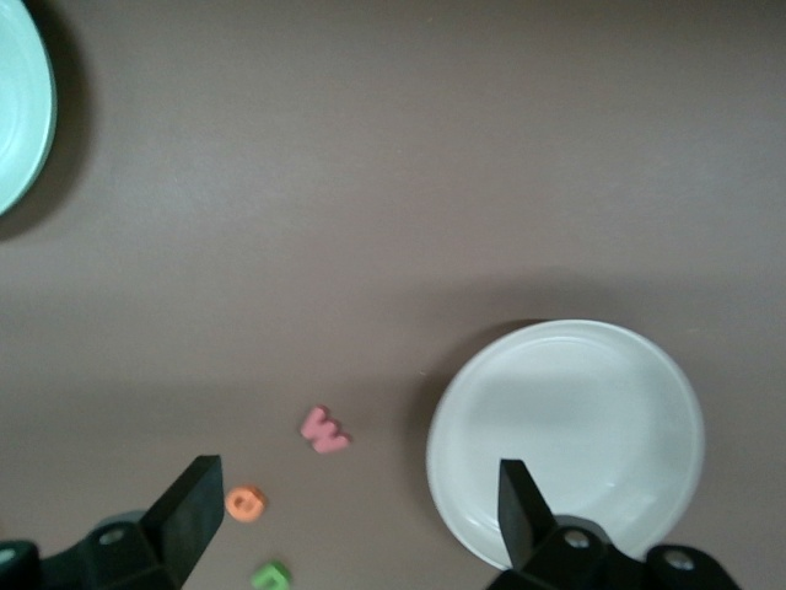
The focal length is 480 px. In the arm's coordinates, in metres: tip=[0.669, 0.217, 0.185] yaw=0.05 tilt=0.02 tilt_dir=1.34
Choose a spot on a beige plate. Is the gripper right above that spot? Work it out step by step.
Beige plate: at (565, 435)
Spot straight below the gripper: (377, 353)
Gap right in the image ≈ 0.141 m
Gap up in the image ≈ -0.065 m
Image right, in the arm's axes = (cos(yaw), sin(yaw)) = (cos(0.05), sin(0.05)) = (0.999, 0.050)
Image up, in the arm's axes = (-sin(yaw), cos(yaw)) = (-0.050, 0.999)
Move = gap right × image right + gap up × image up = 0.141 × (0.999, 0.050) + (-0.065) × (-0.050, 0.999) = (0.144, -0.058) m
Goal = tip + move = (0.669, 0.217) + (0.144, -0.058) = (0.813, 0.159) m
Length of the move = √(0.144² + (-0.058)²) = 0.155 m
Lined up (within 0.02 m)? 0.155 ≥ 0.02, so no
